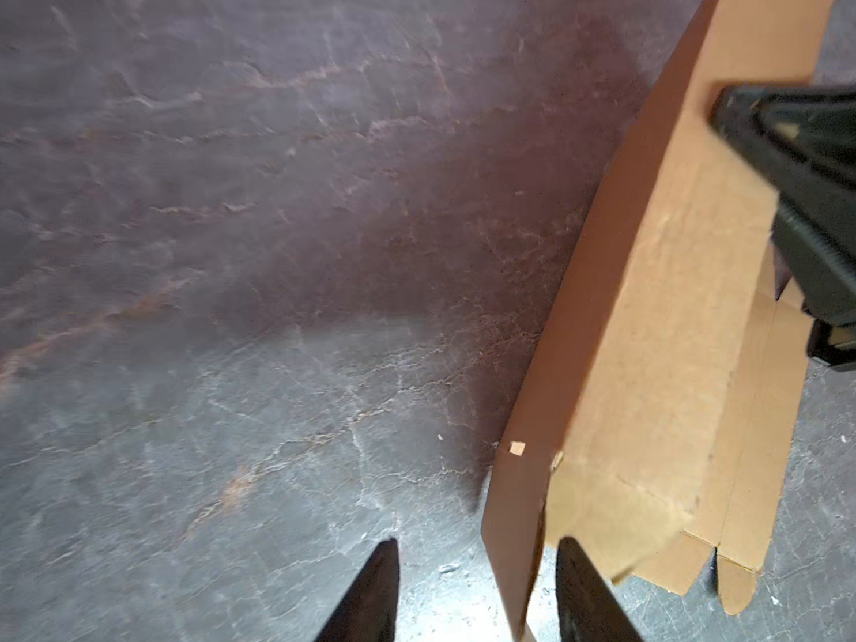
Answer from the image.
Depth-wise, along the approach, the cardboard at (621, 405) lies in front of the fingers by 1.0 in.
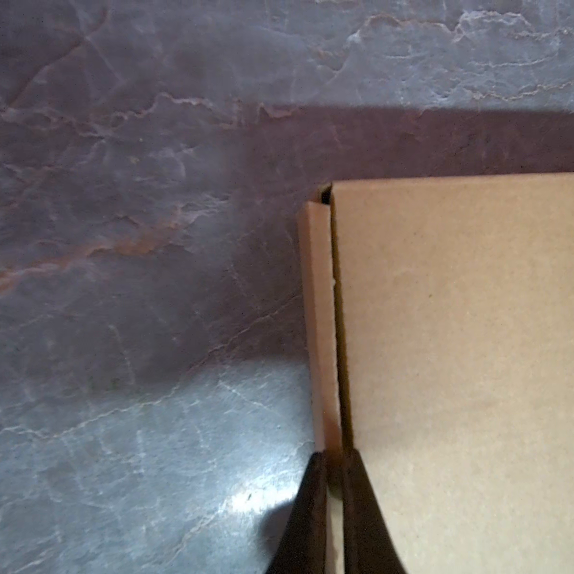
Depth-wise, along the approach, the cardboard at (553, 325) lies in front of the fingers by 1.3 in.
